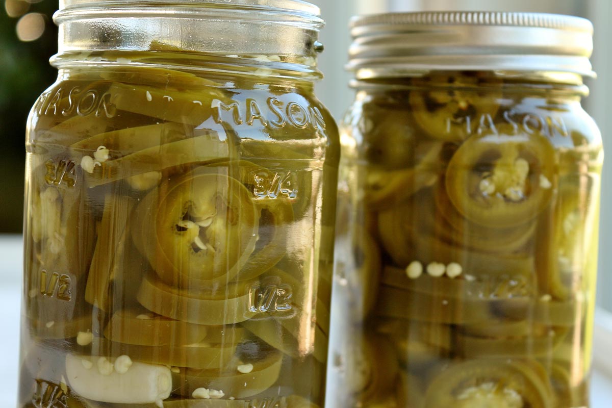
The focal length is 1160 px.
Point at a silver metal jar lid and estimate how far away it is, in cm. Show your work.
Pixel: (468, 43)
Opposite edges: (351, 46), (591, 43)
Span in pixels = √((591 - 351)² + (46 - 43)²) = 240 px
Real span ≈ 7.2 cm
Depth = focal length × real span / span in pixels = 1160 × 7.2 / 240 = 34.8 cm
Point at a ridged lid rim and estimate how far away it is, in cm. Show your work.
Pixel: (475, 19)
Opposite edges: (352, 19), (591, 22)
Span in pixels = √((591 - 352)² + (22 - 19)²) = 239 px
Real span ≈ 7.1 cm
Depth = focal length × real span / span in pixels = 1160 × 7.1 / 239 = 34.5 cm
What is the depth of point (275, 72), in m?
0.320
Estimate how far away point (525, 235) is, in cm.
34.1
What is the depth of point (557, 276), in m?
0.347
